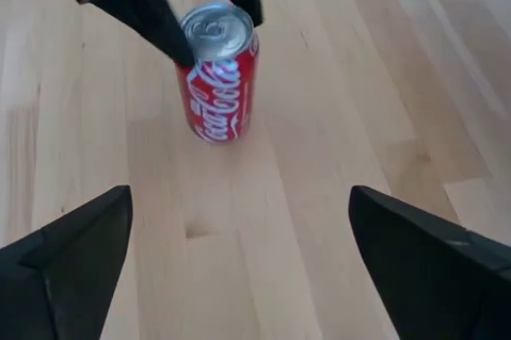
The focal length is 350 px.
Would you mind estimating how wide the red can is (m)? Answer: 0.05 metres
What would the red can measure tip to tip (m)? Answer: 0.12 metres
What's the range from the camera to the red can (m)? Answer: 0.24 metres
